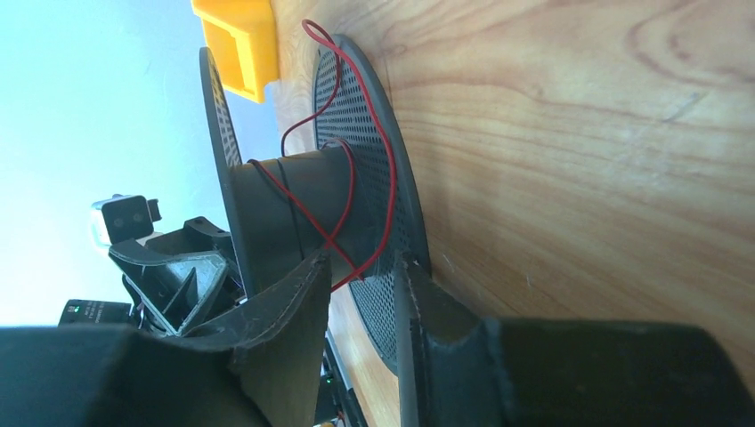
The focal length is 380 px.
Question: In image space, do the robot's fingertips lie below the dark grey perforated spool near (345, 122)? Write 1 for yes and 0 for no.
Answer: 1

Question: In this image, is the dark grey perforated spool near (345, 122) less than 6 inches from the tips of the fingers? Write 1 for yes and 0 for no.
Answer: 1

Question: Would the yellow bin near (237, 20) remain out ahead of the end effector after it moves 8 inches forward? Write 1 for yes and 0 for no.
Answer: 1

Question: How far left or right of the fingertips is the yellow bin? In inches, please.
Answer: left by 5.3 inches

